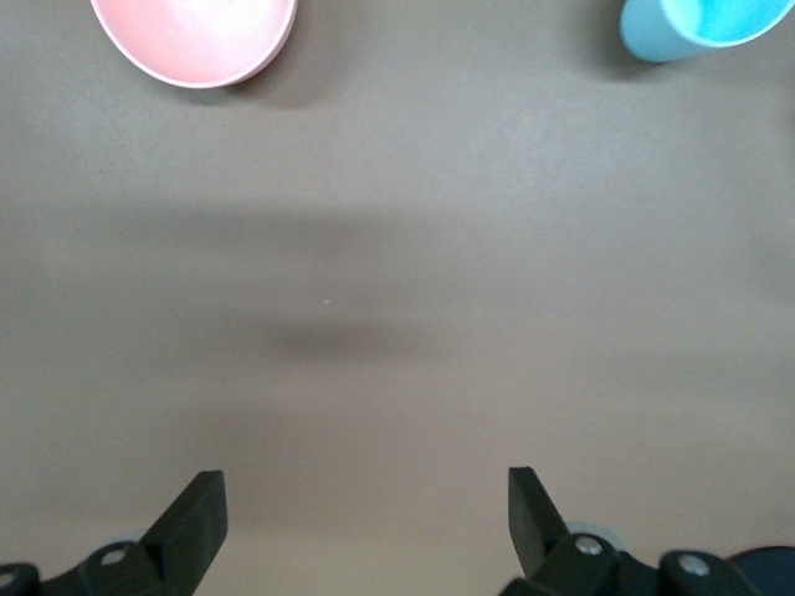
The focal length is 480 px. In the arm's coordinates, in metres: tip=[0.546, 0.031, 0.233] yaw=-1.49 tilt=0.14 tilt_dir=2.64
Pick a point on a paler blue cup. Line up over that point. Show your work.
Paler blue cup: pixel (661, 30)
Where the gripper would land: (405, 307)
Error right in the picture ≈ 0.156 m
Error up in the picture ≈ 0.184 m
Picture right, in the arm's axes = (cos(yaw), sin(yaw)) = (cos(-1.49), sin(-1.49)) = (0.081, -0.997)
Picture up, in the arm's axes = (-sin(yaw), cos(yaw)) = (0.997, 0.081)
Move = error right * picture right + error up * picture up = 0.156 * (0.081, -0.997) + 0.184 * (0.997, 0.081) = (0.196, -0.141) m
Goal = tip + move = (0.546, 0.031) + (0.196, -0.141) = (0.742, -0.110) m
Distance to move = sqrt(0.196^2 + (-0.141)^2) = 0.241 m
Lined up already (within 0.02 m)? 0.241 >= 0.02, so no
